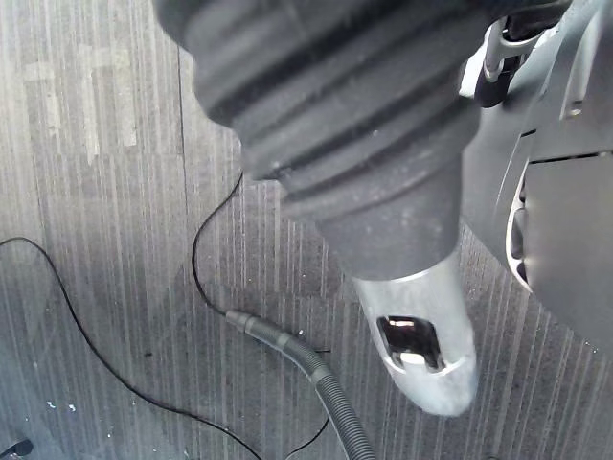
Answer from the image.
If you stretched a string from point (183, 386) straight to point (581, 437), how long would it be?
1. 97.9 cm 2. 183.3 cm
1
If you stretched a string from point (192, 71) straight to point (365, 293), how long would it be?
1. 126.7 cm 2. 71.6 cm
2
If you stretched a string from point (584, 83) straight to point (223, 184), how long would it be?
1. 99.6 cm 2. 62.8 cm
2
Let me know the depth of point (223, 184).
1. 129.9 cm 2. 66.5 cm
2
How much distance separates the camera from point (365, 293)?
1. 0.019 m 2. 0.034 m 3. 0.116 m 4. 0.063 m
4
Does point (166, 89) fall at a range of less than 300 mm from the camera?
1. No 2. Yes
1
